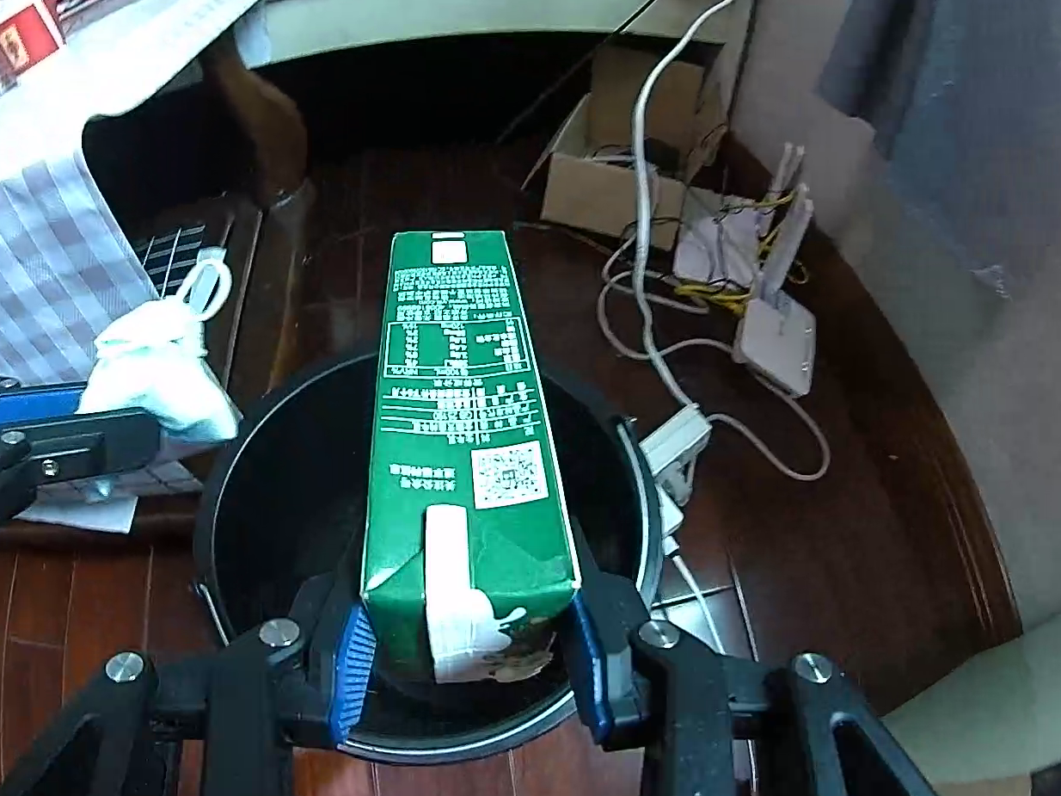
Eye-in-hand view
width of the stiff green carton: 0.04 metres.
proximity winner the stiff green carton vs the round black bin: The stiff green carton.
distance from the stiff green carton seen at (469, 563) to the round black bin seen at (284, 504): 0.27 metres.
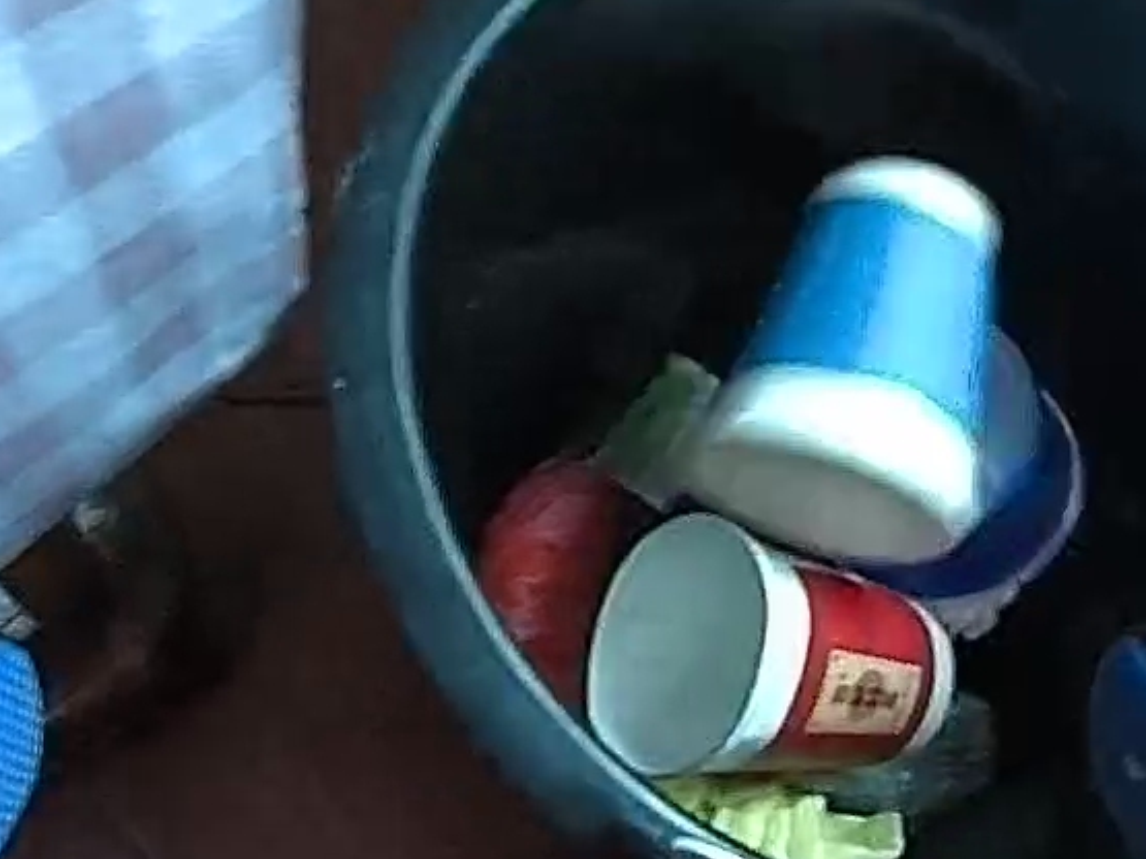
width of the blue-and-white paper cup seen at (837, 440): 0.06 metres.
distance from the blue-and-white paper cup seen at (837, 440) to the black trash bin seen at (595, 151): 0.10 metres.
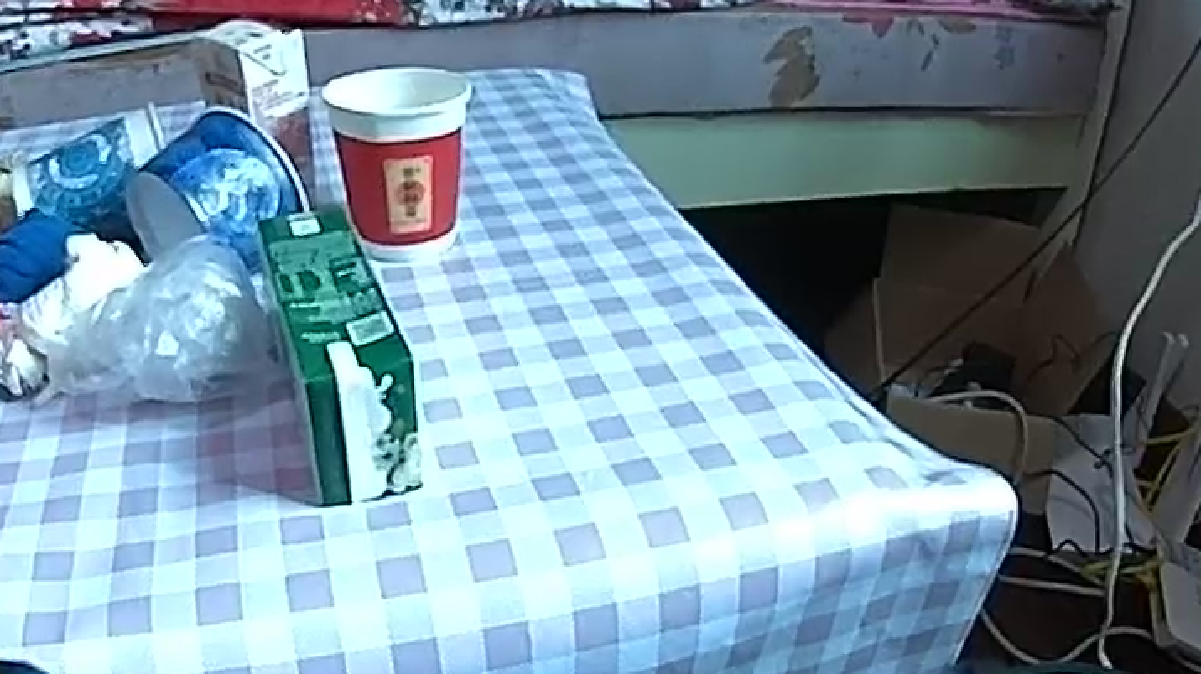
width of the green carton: 0.04 metres.
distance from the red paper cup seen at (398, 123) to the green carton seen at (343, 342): 0.16 metres.
